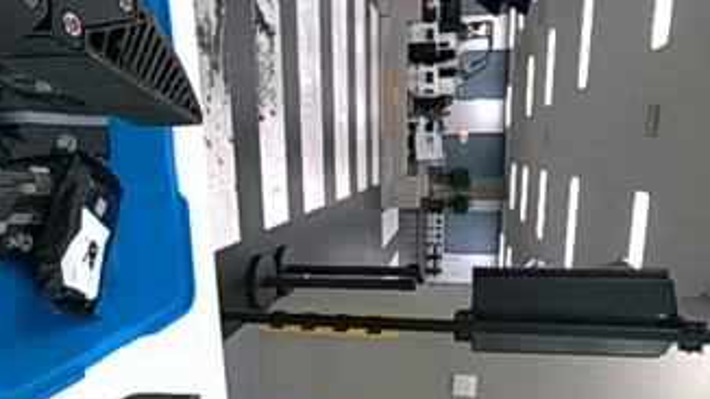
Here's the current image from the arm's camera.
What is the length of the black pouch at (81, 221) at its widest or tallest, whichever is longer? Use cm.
Physically, the black pouch at (81, 221) is about 13.2 cm in length.

